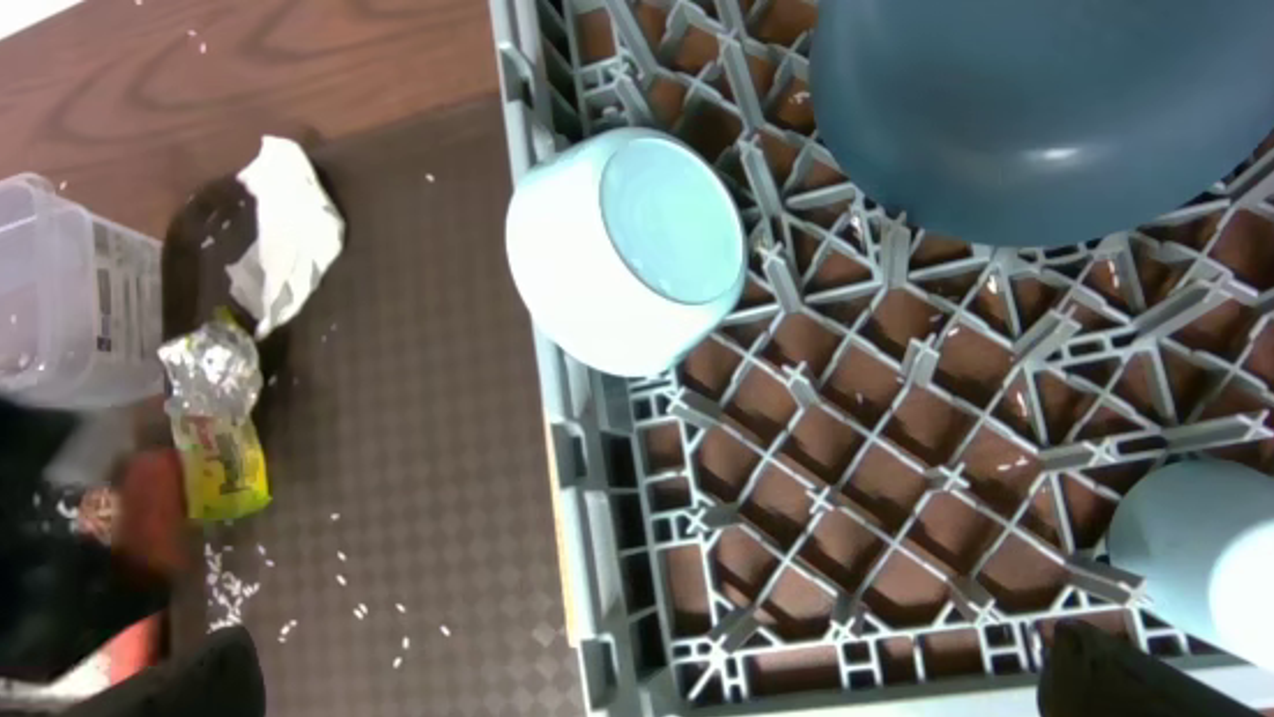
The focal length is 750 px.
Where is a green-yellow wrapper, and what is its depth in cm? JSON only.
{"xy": [218, 440], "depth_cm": 49.0}
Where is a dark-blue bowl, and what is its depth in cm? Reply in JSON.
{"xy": [1062, 93], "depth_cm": 28.1}
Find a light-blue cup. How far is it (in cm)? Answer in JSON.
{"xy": [1265, 567], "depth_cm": 24.9}
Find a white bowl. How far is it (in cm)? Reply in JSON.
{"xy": [618, 244], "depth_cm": 31.8}
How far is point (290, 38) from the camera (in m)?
0.538
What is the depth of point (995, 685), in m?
0.345
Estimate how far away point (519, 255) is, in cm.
33.3
